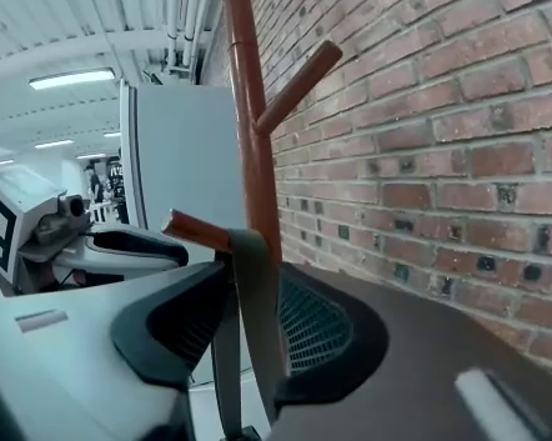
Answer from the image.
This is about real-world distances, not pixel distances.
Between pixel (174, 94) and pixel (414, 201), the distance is 82.8 cm.
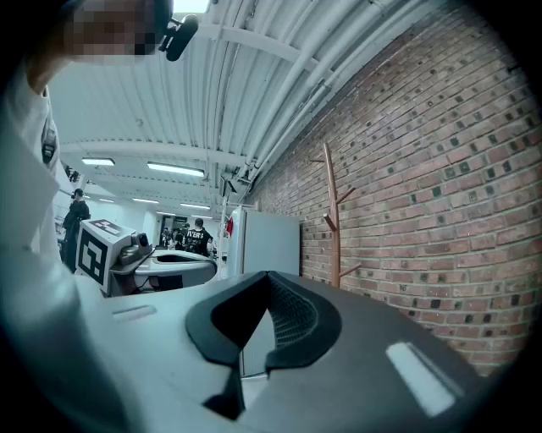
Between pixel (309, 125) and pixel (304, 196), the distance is 80.4 cm.
